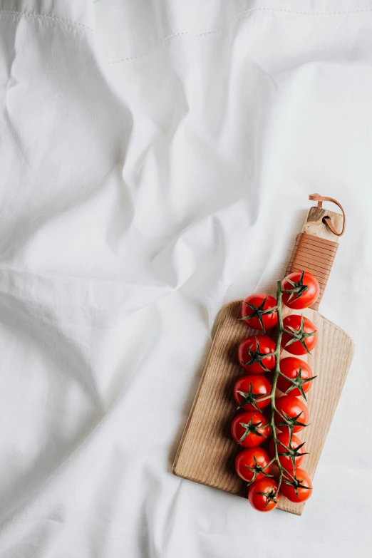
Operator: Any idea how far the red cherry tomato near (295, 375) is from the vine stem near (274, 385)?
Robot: about 2.2 centimetres
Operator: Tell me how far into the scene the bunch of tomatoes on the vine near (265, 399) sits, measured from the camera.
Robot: about 70.4 centimetres
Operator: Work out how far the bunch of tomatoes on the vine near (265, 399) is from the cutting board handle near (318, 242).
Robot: about 15.4 centimetres
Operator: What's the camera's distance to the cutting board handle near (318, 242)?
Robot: about 73.4 centimetres
